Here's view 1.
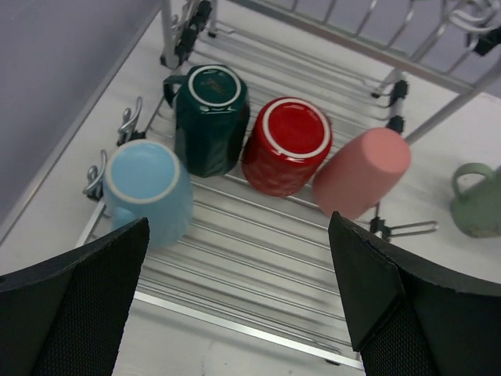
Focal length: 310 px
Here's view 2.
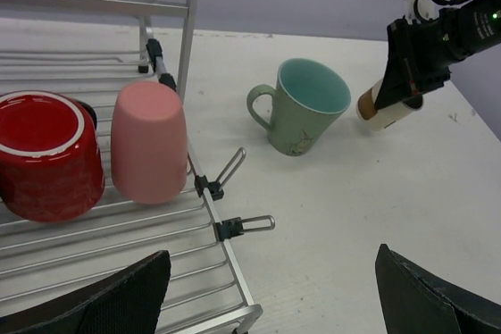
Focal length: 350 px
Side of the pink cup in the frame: left.
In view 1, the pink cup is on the right.
